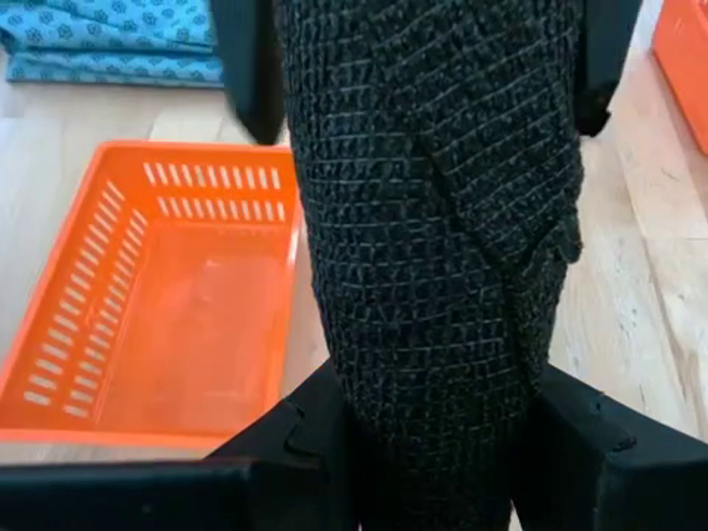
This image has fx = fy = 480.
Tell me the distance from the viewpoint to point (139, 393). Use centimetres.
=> Looks like 25.4 centimetres.
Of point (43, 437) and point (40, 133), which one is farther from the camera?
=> Probably point (40, 133).
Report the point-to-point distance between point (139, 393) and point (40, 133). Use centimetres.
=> Roughly 21.4 centimetres in a straight line.
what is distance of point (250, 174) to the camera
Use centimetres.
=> 27.3 centimetres from the camera.
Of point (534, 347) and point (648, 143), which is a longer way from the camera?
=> It would be point (648, 143).
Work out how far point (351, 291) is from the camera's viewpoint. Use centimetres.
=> It's roughly 6.7 centimetres from the lens.
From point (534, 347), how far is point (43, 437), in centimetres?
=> That's roughly 20.1 centimetres.
